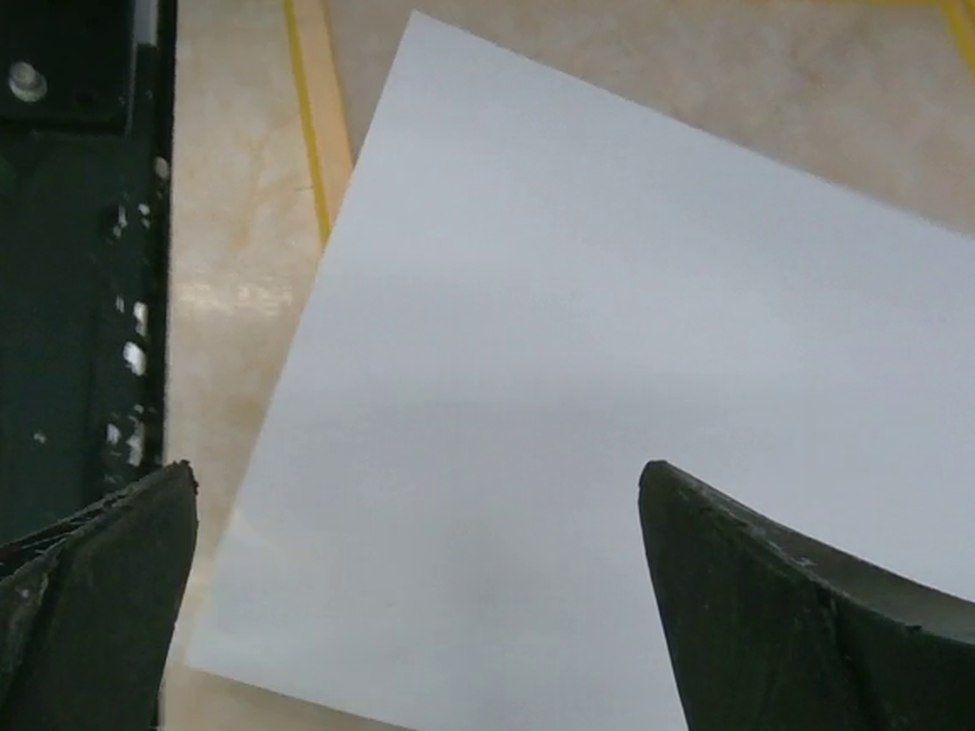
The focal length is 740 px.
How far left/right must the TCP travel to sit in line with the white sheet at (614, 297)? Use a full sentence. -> The lateral offset of the white sheet from the gripper fingertips is 84 millimetres to the right.
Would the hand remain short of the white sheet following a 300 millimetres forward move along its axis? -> no
